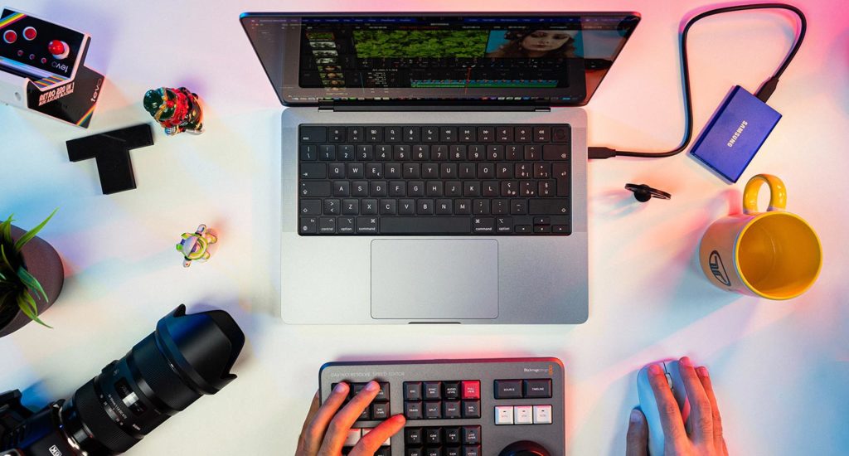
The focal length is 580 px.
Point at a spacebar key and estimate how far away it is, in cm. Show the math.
Location: (425, 225)
Endpoints: (380, 225), (470, 225)
Apparent span = 470 - 380 = 90 px
Actual span ≈ 8.7 cm
Distance from the camera = focal length * actual span / apparent span = 580 * 8.7 / 90 = 56.1 cm
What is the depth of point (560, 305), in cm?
56.6
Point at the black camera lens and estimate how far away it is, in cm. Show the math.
Location: (152, 381)
Endpoints: (70, 439), (236, 323)
Apparent span = sqrt((236 - 70)^2 + (439 - 323)^2) = 203 px
Actual span ≈ 18.7 cm
Distance from the camera = focal length * actual span / apparent span = 580 * 18.7 / 203 = 53.4 cm
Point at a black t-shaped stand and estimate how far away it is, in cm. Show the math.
Location: (112, 154)
Endpoints: (71, 161), (152, 142)
Apparent span = sqrt((152 - 71)^2 + (161 - 142)^2) = 83 px
Actual span ≈ 8.3 cm
Distance from the camera = focal length * actual span / apparent span = 580 * 8.3 / 83 = 58.0 cm
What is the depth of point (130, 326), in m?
0.585
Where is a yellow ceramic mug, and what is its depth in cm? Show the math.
Location: (762, 247)
Endpoints: (701, 240), (822, 254)
Apparent span = sqrt((822 - 701)^2 + (254 - 240)^2) = 122 px
Actual span ≈ 11.5 cm
Distance from the camera = focal length * actual span / apparent span = 580 * 11.5 / 122 = 54.7 cm
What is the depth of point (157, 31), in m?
0.578
